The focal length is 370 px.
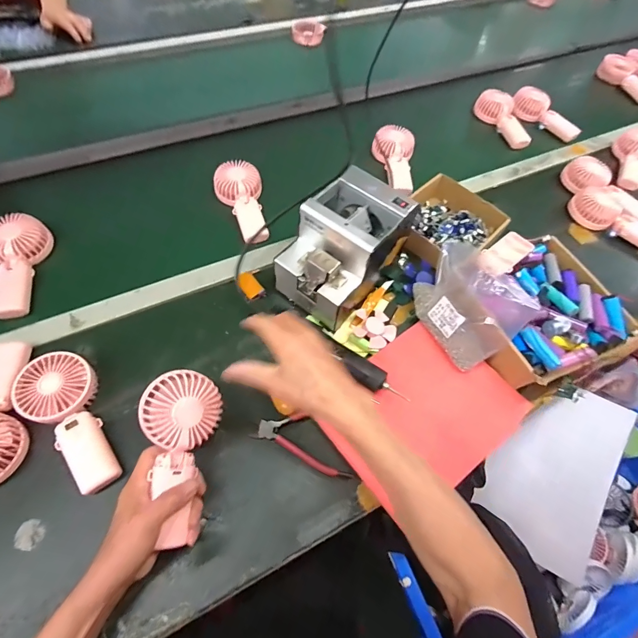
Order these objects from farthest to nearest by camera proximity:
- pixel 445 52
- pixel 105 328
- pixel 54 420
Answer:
pixel 445 52 > pixel 105 328 > pixel 54 420

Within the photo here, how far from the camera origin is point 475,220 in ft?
2.245

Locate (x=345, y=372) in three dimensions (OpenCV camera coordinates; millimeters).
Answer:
(28, 57, 393)

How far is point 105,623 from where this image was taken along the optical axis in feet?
1.211

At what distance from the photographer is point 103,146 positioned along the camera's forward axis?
749 mm

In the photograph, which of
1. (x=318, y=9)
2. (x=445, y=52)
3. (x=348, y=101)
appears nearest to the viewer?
(x=348, y=101)

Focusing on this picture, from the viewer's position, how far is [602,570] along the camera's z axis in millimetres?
638

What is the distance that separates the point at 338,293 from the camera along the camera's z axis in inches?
20.81

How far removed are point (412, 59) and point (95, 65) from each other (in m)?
0.857

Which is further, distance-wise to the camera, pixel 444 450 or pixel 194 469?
pixel 444 450

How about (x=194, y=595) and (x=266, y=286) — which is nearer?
(x=194, y=595)

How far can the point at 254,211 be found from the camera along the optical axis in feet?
2.226

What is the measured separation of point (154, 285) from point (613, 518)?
937 mm

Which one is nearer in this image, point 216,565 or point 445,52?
point 216,565

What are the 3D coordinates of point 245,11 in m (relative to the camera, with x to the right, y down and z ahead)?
(-0.223, -0.931, 1.124)

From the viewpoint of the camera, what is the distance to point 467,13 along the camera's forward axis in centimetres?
125.3

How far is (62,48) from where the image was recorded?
94.6 centimetres

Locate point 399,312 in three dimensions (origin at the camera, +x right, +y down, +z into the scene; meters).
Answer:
(0.133, -0.010, 0.610)

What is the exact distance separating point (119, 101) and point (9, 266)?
2.160 feet

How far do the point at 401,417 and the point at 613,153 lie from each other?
0.805 metres

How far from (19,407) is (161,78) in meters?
0.941

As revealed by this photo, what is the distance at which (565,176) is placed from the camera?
2.551 feet

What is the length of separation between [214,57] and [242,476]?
1100 millimetres
